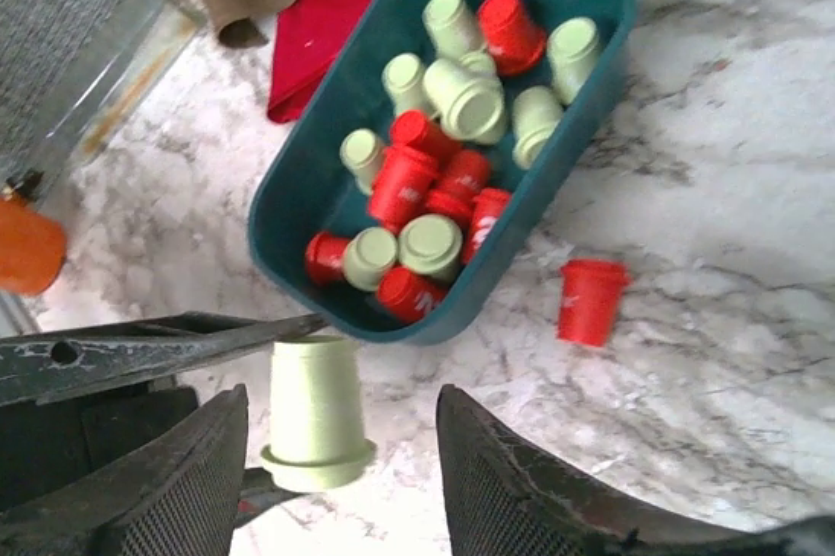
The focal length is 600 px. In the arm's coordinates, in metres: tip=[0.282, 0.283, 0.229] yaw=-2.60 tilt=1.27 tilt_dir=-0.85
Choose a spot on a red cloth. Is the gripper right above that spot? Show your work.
Red cloth: at (314, 28)
Going straight down, the gripper lands at: (540, 479)
Gap right in the picture ≈ -0.132 m
Gap up in the picture ≈ 0.357 m
Picture right, in the arm's axes = (cos(yaw), sin(yaw)) = (cos(-2.60), sin(-2.60)) = (-0.857, -0.516)
Picture up, in the arm's axes = (-sin(yaw), cos(yaw)) = (0.516, -0.857)
Move = gap right × picture right + gap up × picture up = -0.132 × (-0.857, -0.516) + 0.357 × (0.516, -0.857) = (0.297, -0.238) m
Goal = tip + move = (0.282, 0.283) + (0.297, -0.238) = (0.579, 0.045) m
Length of the move = √(0.297² + (-0.238)²) = 0.381 m
Lined up (within 0.02 m)? 0.381 ≥ 0.02, so no
